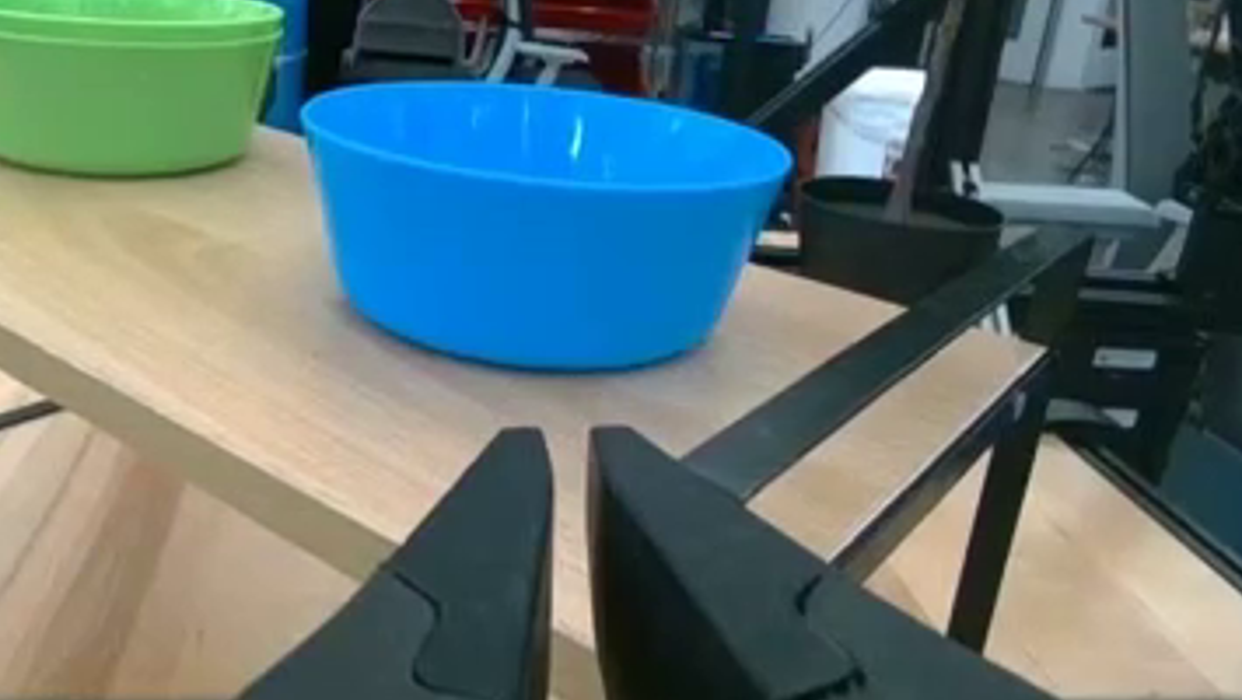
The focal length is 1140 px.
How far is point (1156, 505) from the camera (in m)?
0.55
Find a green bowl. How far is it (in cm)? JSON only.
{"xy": [85, 106], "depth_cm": 36.4}
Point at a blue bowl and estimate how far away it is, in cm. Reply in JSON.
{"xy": [544, 215], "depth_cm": 22.9}
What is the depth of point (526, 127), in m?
0.33
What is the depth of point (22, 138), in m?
0.37
